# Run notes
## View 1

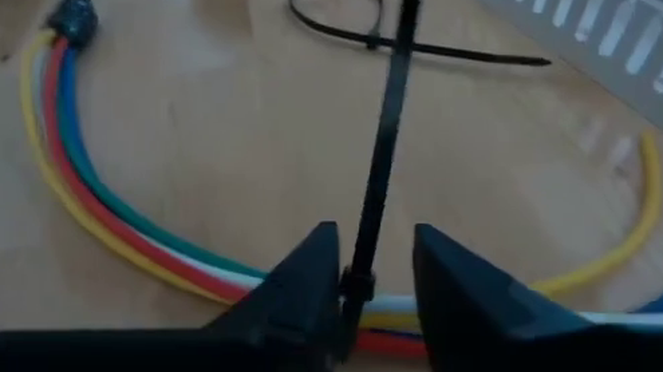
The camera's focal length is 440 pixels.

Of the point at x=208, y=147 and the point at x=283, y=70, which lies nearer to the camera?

The point at x=208, y=147

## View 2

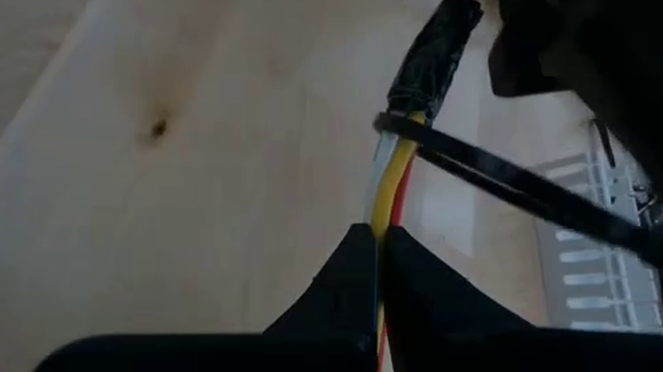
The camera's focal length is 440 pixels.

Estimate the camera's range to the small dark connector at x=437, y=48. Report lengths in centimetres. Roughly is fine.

Approx. 12 centimetres

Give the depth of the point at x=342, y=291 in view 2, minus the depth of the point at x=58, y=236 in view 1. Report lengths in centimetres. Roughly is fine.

-9 centimetres

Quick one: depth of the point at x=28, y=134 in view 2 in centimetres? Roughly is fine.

Approx. 12 centimetres

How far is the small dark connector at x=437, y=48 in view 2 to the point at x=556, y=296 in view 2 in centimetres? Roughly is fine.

Approx. 23 centimetres

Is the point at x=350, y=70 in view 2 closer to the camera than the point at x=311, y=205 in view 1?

Nope

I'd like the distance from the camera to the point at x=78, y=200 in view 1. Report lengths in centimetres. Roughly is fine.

Approx. 16 centimetres

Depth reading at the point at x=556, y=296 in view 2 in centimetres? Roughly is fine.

Approx. 28 centimetres

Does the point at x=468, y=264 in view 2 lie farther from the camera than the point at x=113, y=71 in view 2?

Yep

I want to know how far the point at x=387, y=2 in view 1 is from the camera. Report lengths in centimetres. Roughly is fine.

Approx. 25 centimetres

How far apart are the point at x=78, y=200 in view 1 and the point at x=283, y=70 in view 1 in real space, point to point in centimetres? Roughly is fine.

Approx. 11 centimetres

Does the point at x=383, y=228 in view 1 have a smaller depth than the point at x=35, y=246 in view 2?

Nope

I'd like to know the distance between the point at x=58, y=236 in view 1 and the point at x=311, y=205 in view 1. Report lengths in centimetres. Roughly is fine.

Approx. 9 centimetres

